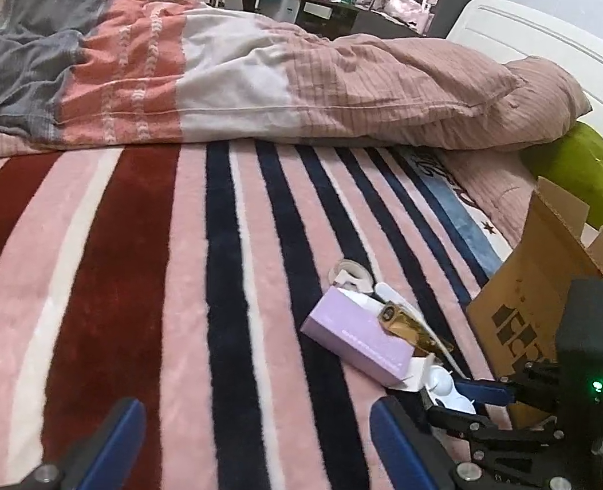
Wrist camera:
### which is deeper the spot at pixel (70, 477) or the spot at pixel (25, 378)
the spot at pixel (25, 378)

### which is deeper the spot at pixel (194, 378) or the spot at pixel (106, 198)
the spot at pixel (106, 198)

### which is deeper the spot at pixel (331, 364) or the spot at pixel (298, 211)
the spot at pixel (298, 211)

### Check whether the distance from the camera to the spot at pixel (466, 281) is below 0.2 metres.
no

